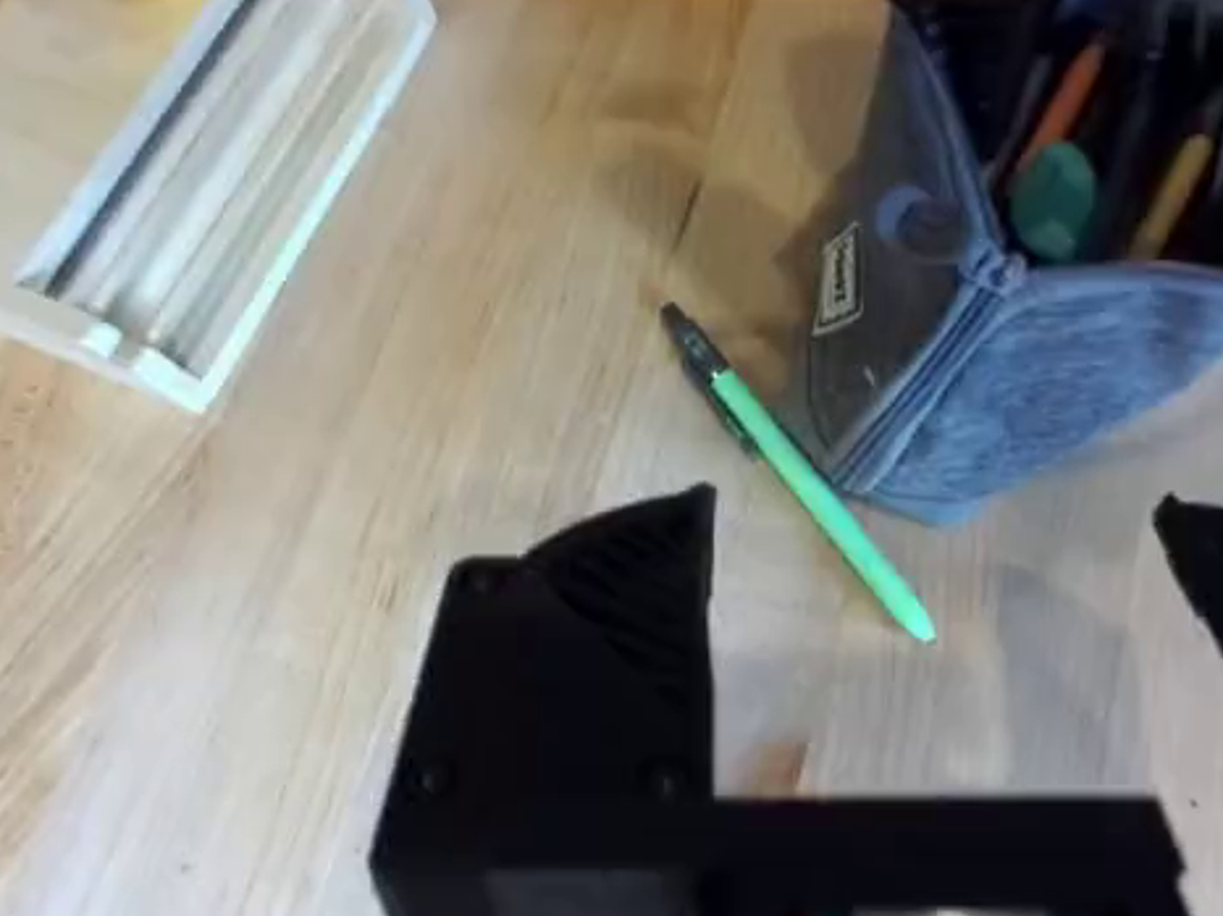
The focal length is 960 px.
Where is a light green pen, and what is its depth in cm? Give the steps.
Location: (741, 410)
Edges: (662, 314), (928, 639)
Apparent span = √((928 − 662)² + (639 − 314)²) = 420 px
True span ≈ 14.5 cm
Distance = focal length × true span ÷ apparent span = 960 × 14.5 ÷ 420 = 33.1 cm
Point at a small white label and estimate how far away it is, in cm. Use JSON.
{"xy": [828, 324], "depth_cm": 30.4}
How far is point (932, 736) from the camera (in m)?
0.306
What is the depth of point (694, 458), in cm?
33.4
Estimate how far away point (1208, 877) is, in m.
0.293
